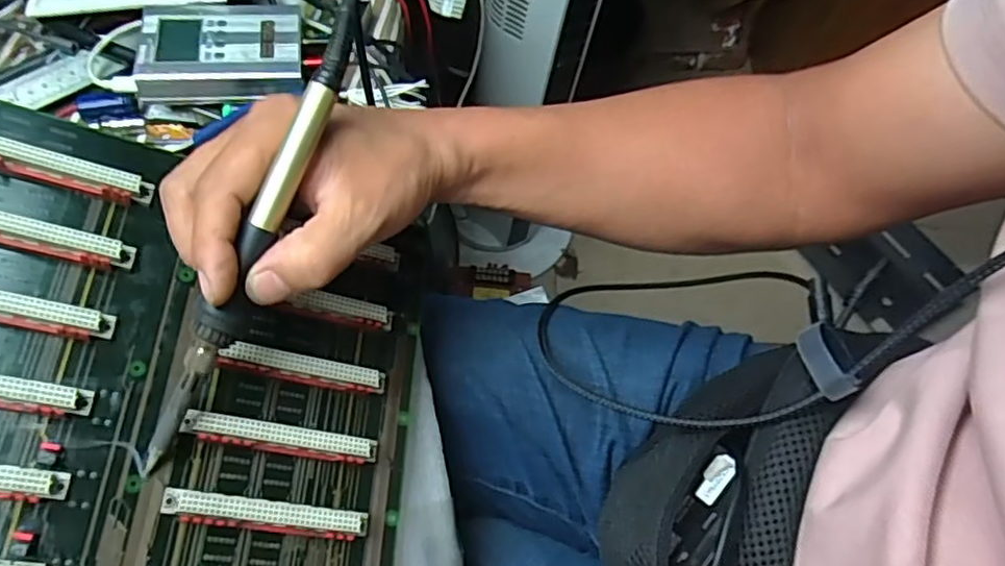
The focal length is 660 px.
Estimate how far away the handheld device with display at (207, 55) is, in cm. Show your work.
Endpoints: (134, 58), (302, 52)
Physical span: about 10.9 cm
Span in pixels = sqrt((302 - 134)^2 + (58 - 52)^2) = 168 px
Depth = focal length * physical span / span in pixels = 660 * 10.9 / 168 = 42.8 cm
